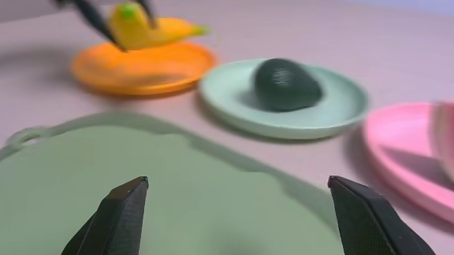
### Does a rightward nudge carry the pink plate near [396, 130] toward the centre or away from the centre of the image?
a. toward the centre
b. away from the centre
b

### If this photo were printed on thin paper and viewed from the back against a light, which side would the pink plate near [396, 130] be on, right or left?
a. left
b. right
a

